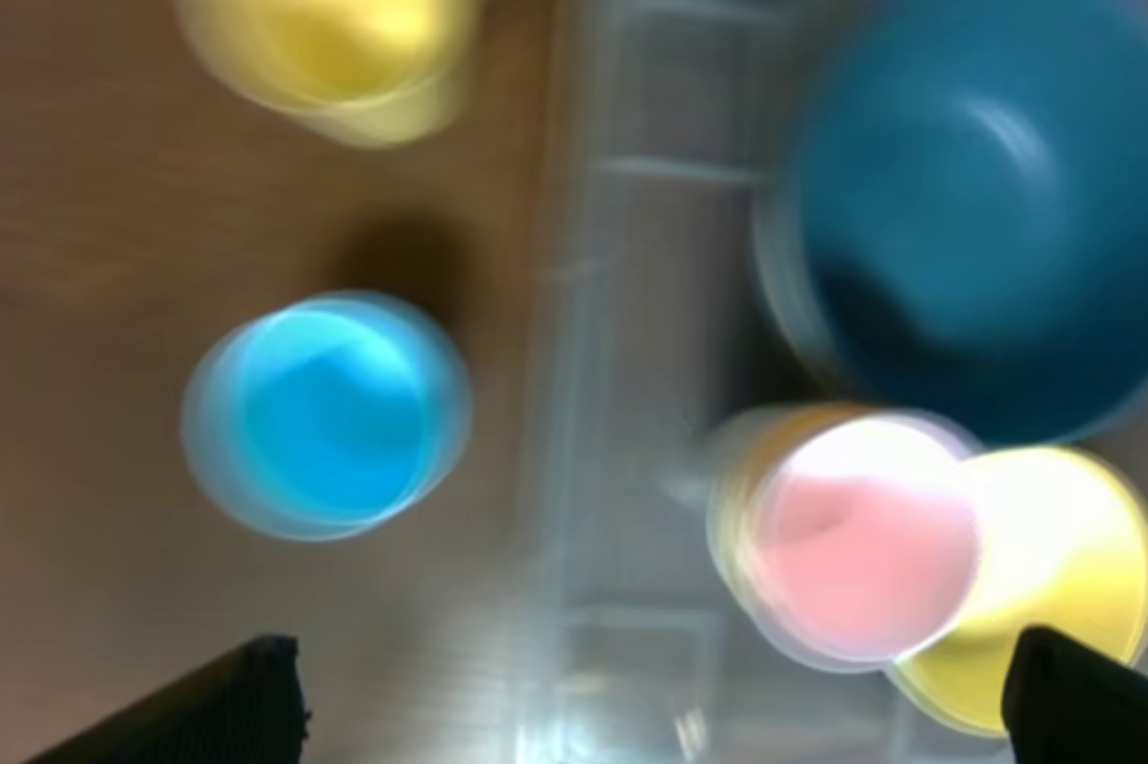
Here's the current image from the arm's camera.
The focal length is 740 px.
> Going from the pink cup at (861, 533) to the yellow cup at (327, 46), what are the camera-frame left/right, up/down and forward/back distances?
0.179 m left, 0.168 m up and 0.036 m forward
> With the blue cup at (327, 413) as the fixed target, is the yellow cup at (327, 46) moved down or up in the image?
down
> Is the blue cup at (327, 413) skinnier than 0.2 m?
yes
> which way does the blue cup at (327, 413) need to move to get to the pink cup at (861, 533)? left or right?
right
